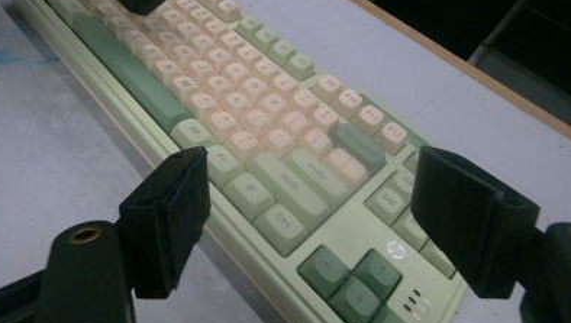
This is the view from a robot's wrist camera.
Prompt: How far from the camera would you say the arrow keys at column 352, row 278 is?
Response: About 5.7 in

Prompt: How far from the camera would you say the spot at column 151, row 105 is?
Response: About 7.1 in

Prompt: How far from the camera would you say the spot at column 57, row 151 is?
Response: About 6.9 in

